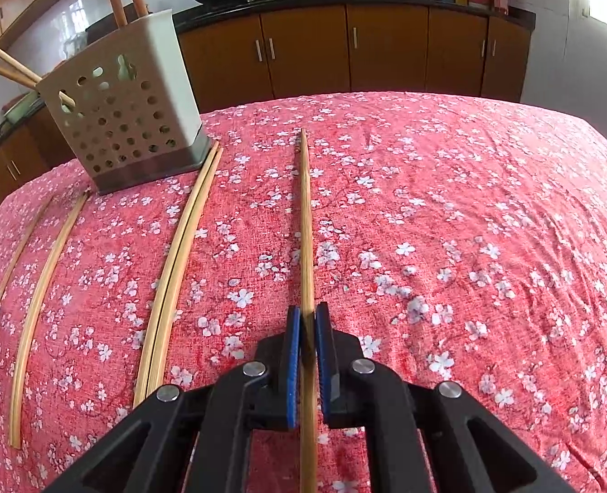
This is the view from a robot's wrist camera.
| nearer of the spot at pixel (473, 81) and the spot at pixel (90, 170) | The spot at pixel (90, 170). |
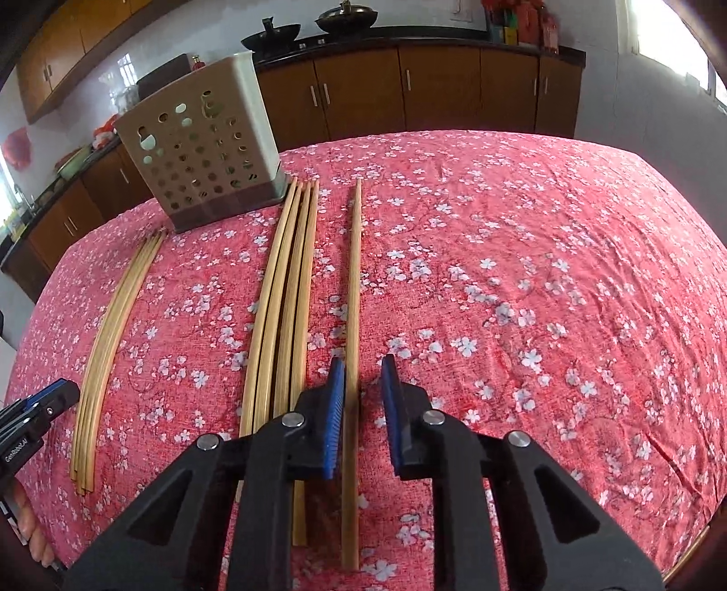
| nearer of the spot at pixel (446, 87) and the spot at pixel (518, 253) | The spot at pixel (518, 253). |
